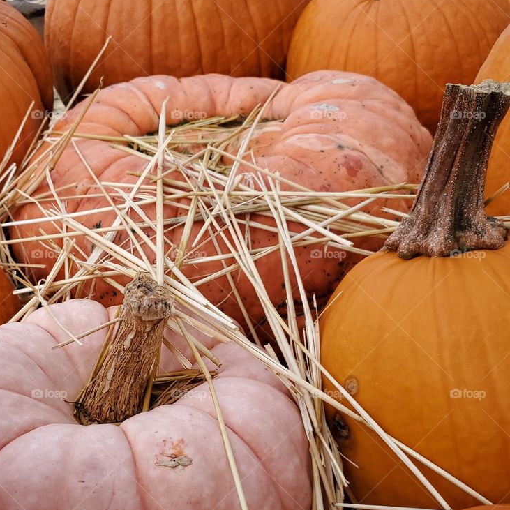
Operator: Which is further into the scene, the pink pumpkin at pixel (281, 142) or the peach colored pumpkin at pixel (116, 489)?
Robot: The pink pumpkin is the more distant one.
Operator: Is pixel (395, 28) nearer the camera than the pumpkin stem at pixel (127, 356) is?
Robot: no
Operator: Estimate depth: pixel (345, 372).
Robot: 98.5 cm, roughly.
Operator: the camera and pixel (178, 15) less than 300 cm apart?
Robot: yes
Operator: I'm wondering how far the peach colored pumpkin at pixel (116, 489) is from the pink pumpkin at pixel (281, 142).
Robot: It comes to 48.4 cm.
